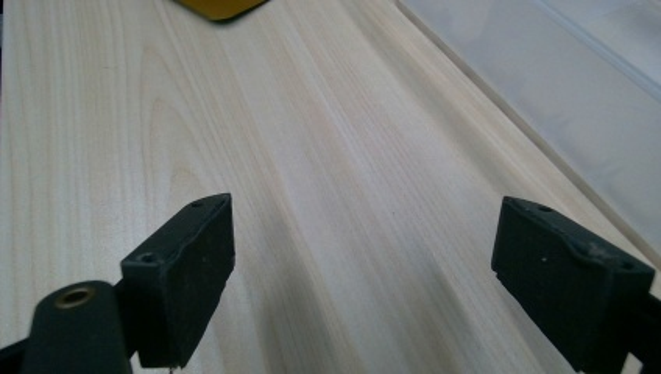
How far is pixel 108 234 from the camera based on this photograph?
129 millimetres

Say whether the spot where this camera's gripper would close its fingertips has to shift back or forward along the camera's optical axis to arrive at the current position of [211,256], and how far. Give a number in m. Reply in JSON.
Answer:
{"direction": "back", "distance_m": 0.034}

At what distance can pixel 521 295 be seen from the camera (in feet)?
0.27

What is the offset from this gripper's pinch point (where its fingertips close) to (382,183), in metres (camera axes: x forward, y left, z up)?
(0.027, -0.013, 0.008)

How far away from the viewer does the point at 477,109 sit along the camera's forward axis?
15.9 centimetres

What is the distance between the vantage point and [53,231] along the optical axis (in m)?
0.13

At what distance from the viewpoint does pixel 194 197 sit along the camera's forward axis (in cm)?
13.6

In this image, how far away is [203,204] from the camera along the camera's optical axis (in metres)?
0.08

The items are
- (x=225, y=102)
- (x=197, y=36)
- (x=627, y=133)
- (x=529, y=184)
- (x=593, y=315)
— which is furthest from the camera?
(x=197, y=36)

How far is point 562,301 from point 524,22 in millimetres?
101

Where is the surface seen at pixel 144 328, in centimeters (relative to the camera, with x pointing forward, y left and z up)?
(6.4, 3.5, -2.7)

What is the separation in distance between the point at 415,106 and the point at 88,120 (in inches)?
6.01

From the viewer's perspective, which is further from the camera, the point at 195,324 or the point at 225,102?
the point at 225,102

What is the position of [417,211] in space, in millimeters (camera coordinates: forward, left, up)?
(133, -34, -10)

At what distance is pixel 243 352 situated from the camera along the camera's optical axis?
0.357 feet

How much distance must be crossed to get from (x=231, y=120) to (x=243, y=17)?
0.08 meters

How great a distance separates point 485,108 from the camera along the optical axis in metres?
0.16

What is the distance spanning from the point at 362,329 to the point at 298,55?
0.447 feet

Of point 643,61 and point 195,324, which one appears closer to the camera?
point 195,324

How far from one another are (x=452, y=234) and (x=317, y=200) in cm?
5.4

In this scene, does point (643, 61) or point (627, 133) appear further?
point (643, 61)

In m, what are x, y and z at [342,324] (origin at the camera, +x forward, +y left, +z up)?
(0.113, -0.004, -0.046)

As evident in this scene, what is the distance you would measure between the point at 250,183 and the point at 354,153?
46mm

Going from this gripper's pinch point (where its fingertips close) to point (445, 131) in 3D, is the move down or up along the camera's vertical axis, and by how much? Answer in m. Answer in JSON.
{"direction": "up", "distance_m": 0.031}

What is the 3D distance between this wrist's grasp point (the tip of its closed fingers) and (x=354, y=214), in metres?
0.02

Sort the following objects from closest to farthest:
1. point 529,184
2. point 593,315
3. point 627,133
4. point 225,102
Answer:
point 593,315 → point 627,133 → point 529,184 → point 225,102

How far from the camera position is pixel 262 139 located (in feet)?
0.49
